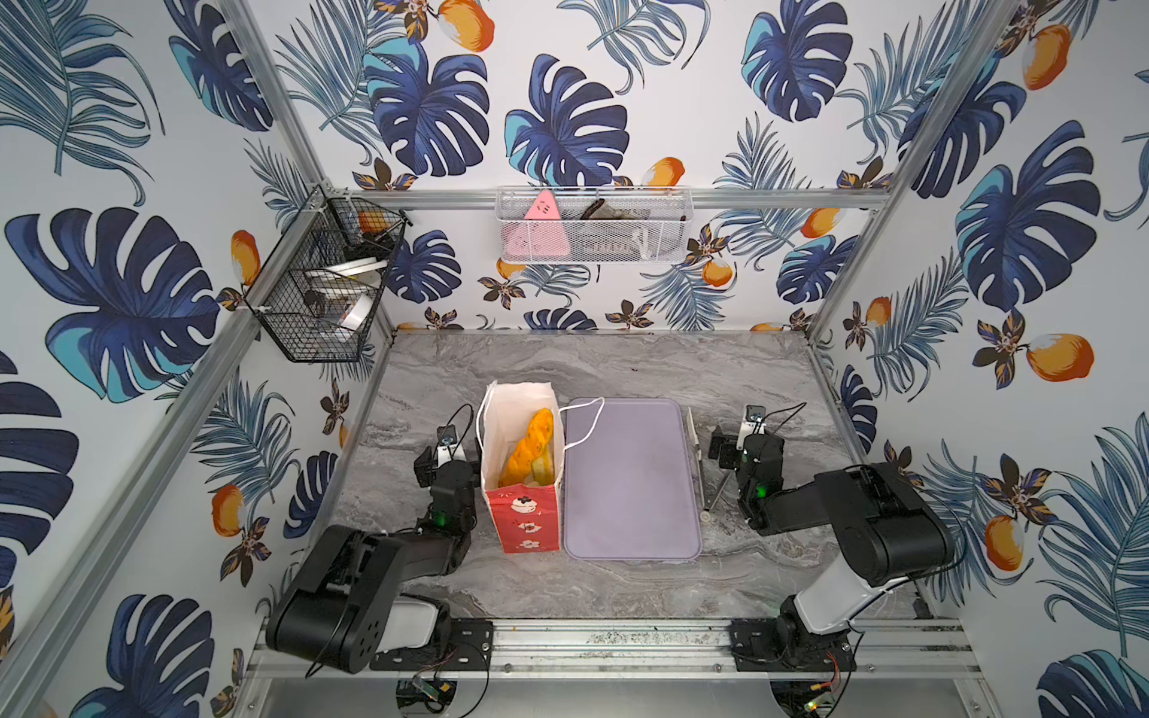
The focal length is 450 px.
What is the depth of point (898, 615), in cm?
79.6
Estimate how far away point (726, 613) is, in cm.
79.7
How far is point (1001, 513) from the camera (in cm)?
70.5
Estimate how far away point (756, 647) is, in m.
0.751
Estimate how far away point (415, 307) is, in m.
1.207
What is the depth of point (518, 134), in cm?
86.5
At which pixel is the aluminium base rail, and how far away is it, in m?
(523, 646), 0.772 m
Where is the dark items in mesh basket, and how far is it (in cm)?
(604, 231), 96.0 cm
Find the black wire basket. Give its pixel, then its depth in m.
(321, 293), 0.825 m
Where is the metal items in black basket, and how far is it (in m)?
(342, 293), 0.834 m
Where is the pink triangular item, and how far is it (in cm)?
(540, 234), 88.5 cm
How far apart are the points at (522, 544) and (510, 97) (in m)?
0.812
